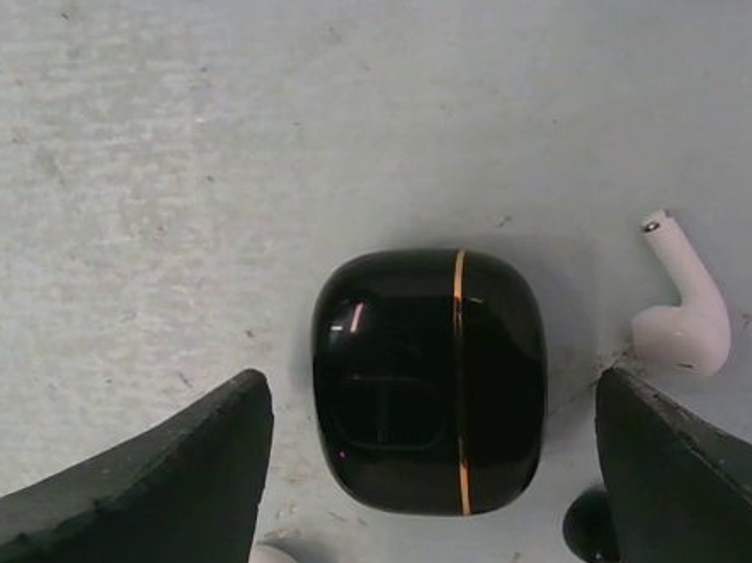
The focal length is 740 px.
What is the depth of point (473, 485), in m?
0.14
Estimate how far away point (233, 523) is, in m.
0.12
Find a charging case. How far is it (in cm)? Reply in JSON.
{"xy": [429, 349], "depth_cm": 13.0}
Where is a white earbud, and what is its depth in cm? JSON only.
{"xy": [679, 332], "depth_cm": 13.5}
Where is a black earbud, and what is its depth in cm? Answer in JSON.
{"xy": [589, 533], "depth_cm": 15.4}
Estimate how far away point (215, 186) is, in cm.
14.8
